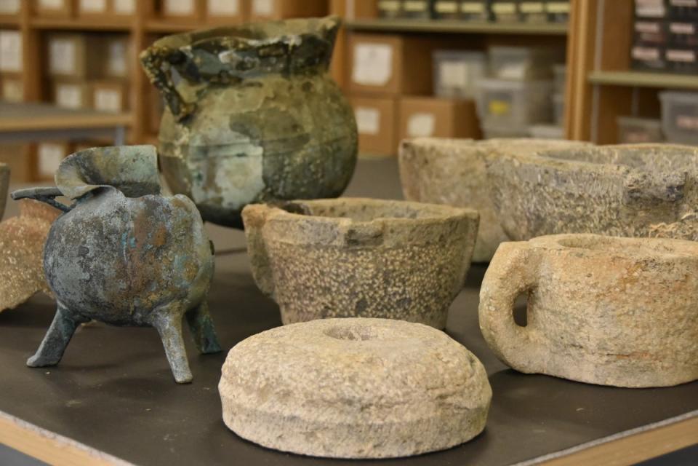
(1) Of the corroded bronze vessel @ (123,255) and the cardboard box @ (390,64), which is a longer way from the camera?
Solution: the cardboard box
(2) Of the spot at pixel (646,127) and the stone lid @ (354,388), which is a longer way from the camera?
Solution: the spot at pixel (646,127)
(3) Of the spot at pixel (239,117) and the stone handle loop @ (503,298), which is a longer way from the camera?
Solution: the spot at pixel (239,117)
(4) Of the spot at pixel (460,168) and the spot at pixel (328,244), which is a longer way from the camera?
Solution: the spot at pixel (460,168)
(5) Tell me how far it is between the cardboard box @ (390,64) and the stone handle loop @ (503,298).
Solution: 2.80 m
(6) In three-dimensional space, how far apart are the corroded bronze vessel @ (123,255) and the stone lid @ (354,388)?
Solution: 0.31 m
